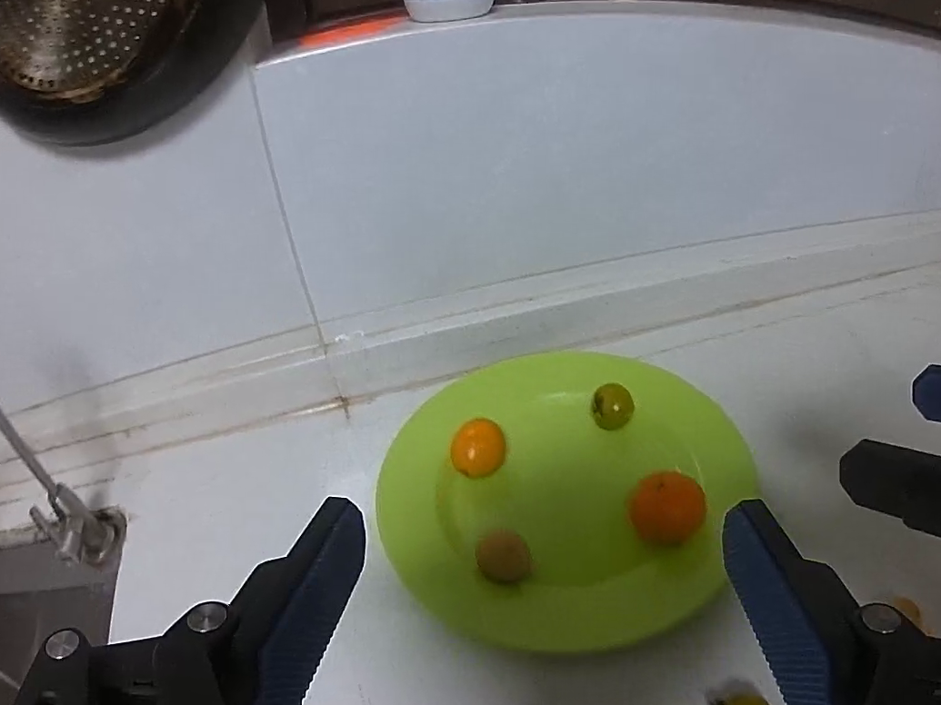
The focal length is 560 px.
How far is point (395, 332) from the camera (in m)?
0.39
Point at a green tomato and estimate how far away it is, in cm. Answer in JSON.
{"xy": [612, 406], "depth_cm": 34.4}
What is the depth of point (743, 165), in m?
0.40
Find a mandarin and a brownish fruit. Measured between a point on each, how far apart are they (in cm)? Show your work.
Mandarin: pixel (666, 508), depth: about 27.1 cm
Brownish fruit: pixel (503, 556), depth: about 26.4 cm
Gap across the image: about 8.5 cm
Depth gap = 27.1 - 26.4 = 0.7 cm
Distance = sqrt(gap across the image^2 + depth gap^2) = sqrt(8.5^2 + 0.7^2) = 8.5 cm
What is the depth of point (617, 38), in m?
0.31
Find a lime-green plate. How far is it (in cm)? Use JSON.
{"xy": [415, 479], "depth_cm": 31.6}
